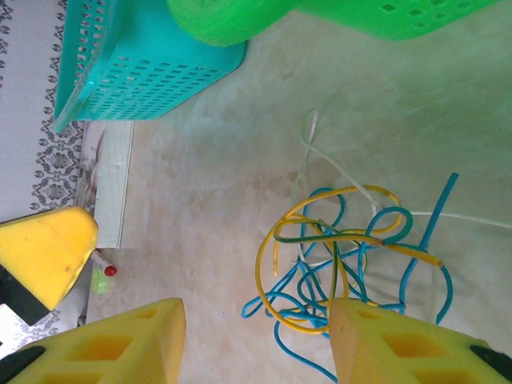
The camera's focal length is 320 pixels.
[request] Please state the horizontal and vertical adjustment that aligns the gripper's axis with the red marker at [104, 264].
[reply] Left 22.4 centimetres / down 22.2 centimetres
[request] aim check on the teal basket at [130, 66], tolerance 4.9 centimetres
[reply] No
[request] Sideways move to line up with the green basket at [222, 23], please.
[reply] Left 1.0 centimetres
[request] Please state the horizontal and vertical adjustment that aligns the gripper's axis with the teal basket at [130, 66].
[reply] Left 8.5 centimetres / up 5.9 centimetres
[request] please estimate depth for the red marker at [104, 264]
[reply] 46.4 centimetres
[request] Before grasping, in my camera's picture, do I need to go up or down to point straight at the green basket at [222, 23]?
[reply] Up
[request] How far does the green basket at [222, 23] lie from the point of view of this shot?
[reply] 8.6 centimetres
